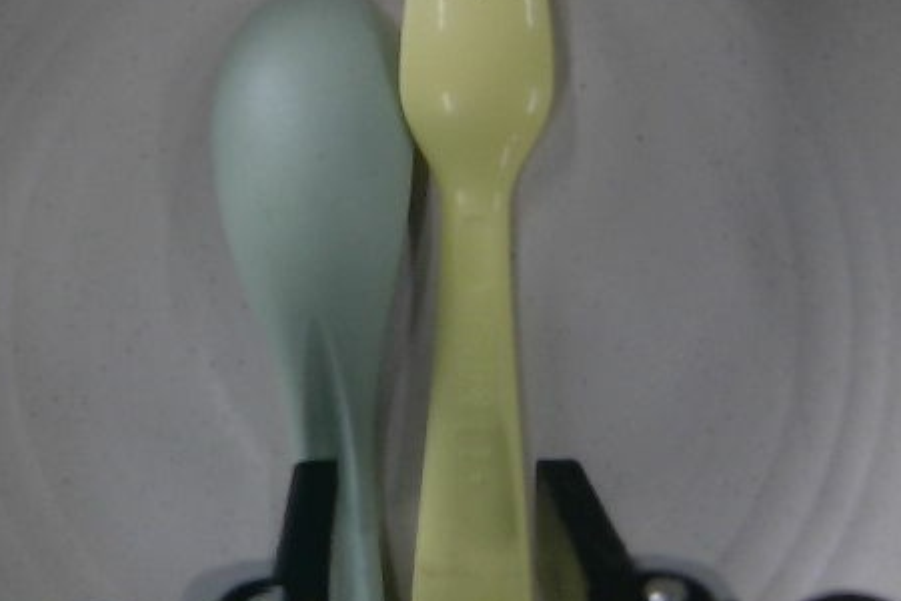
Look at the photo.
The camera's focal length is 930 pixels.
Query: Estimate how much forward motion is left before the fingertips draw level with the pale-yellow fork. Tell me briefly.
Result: Around 8 mm to go.
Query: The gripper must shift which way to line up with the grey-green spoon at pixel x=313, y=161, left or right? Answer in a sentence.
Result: The answer is left.
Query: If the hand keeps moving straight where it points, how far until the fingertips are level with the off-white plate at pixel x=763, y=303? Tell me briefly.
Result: Approx. 14 mm.
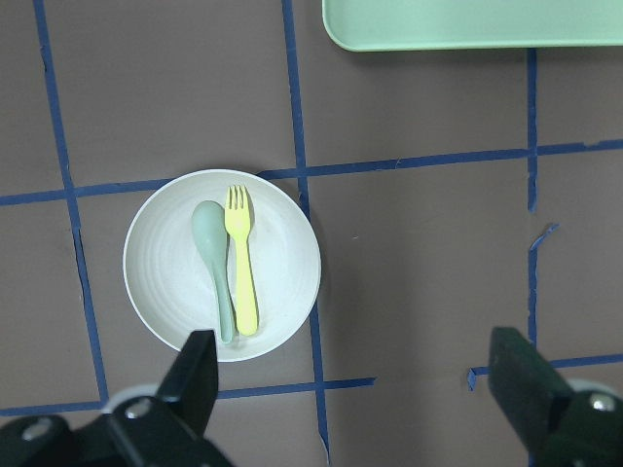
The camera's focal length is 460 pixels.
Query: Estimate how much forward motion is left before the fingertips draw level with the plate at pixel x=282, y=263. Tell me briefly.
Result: Around 314 mm to go.
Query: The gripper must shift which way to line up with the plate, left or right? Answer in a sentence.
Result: The answer is left.
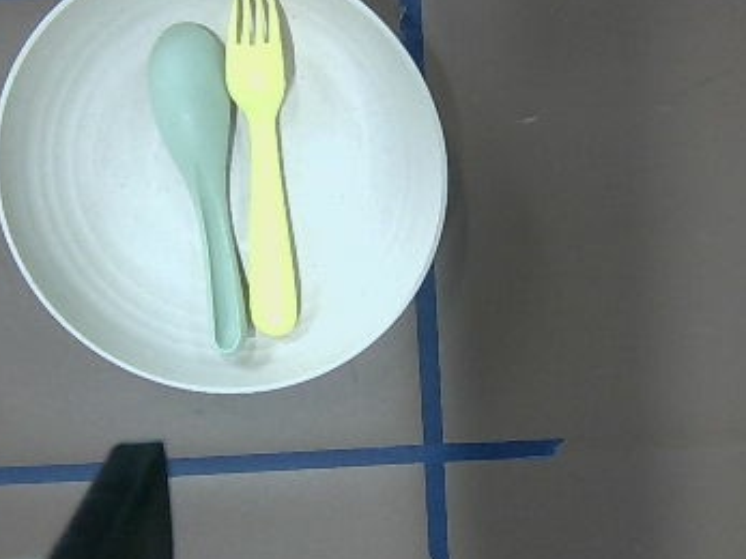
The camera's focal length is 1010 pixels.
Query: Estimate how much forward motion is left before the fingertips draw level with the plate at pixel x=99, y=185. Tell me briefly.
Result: Around 302 mm to go.
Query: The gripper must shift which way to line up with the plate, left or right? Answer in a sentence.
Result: The answer is left.
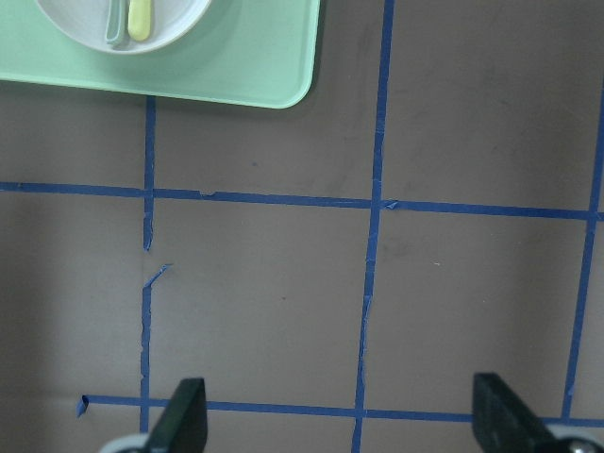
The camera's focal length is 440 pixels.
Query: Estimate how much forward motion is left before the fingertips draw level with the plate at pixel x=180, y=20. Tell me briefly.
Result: Around 312 mm to go.
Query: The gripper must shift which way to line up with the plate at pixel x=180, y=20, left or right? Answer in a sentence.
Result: The answer is left.
